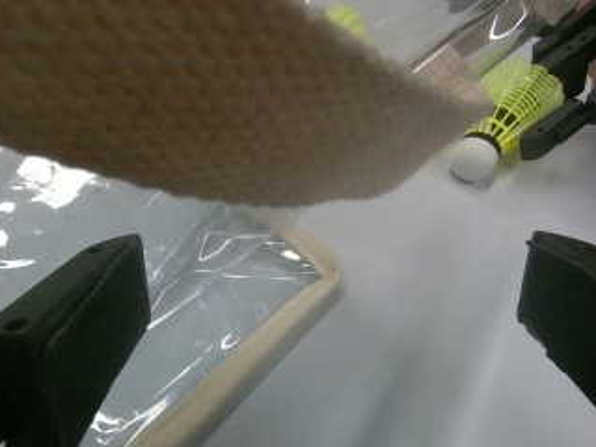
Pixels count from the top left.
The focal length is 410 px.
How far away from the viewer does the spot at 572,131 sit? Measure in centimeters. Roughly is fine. Roughly 25cm.
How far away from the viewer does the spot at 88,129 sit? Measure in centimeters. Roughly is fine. Roughly 4cm.
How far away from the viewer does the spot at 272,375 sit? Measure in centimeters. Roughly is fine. Roughly 15cm.
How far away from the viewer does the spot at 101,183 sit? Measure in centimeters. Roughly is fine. Roughly 20cm.
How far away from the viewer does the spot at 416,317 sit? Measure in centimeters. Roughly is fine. Roughly 18cm.
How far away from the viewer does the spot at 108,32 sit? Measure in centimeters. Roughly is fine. Roughly 3cm.
